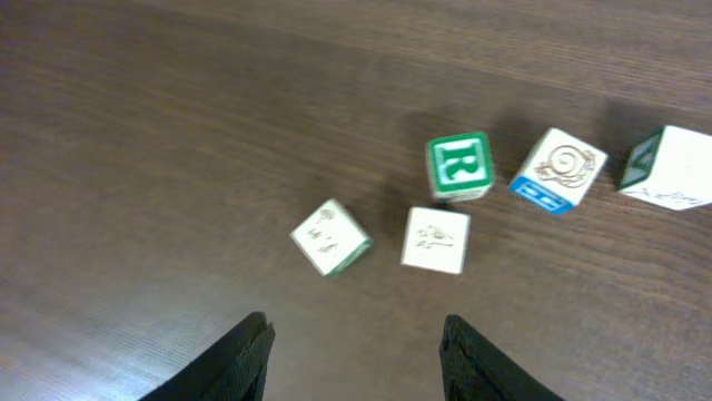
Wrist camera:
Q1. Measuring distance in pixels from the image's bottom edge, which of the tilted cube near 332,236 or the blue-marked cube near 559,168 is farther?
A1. The blue-marked cube.

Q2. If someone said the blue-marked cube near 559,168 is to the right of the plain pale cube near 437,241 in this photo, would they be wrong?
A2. No.

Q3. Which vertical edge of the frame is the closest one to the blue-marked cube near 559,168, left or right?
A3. Right.

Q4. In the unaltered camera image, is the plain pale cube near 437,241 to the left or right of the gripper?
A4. Right.

